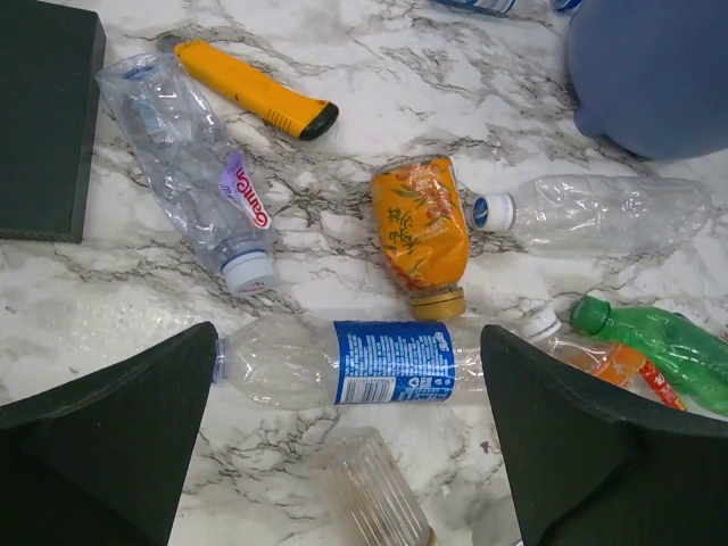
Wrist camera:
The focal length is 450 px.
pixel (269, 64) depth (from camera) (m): 0.359
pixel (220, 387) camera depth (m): 0.302
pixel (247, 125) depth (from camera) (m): 0.344
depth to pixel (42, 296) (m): 0.282
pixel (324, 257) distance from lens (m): 0.340
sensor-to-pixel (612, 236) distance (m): 0.376
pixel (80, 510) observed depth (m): 0.079
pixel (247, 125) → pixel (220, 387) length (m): 0.197
